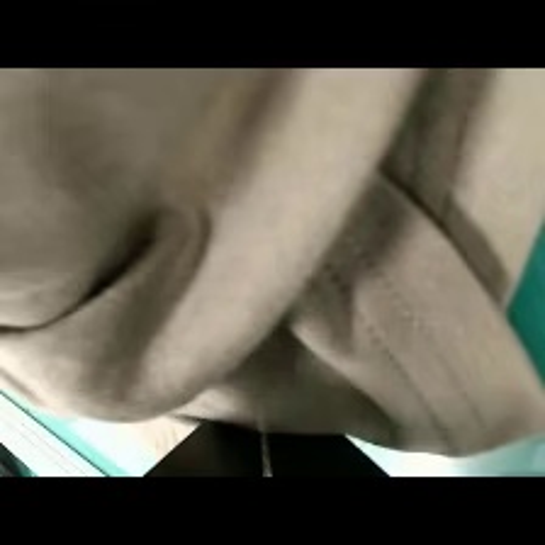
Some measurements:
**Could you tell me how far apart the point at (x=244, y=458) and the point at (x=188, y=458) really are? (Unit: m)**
0.014 m

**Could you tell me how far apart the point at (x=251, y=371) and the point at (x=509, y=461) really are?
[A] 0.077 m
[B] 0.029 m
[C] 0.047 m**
[A] 0.077 m

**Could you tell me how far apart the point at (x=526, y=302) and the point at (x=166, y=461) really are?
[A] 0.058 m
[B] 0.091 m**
[B] 0.091 m

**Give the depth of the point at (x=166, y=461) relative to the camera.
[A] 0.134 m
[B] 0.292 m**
[A] 0.134 m

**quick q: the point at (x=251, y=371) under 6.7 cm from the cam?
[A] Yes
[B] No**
[B] No

